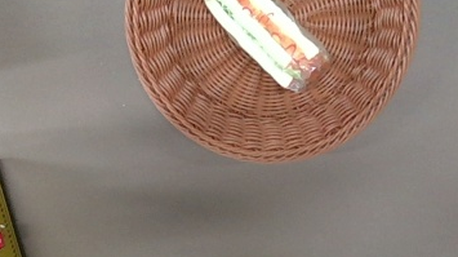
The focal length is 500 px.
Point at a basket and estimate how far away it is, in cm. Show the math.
Position in the image: (271, 7)
Edges: (127, 12), (418, 12)
Size in pixels = 418 − 127 = 291 px
Actual size ≈ 28.9 cm
Depth = focal length × actual size ÷ size in pixels = 500 × 28.9 ÷ 291 = 49.7 cm
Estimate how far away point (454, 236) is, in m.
0.638
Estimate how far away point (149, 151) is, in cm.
60.8
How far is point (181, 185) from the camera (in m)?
0.622
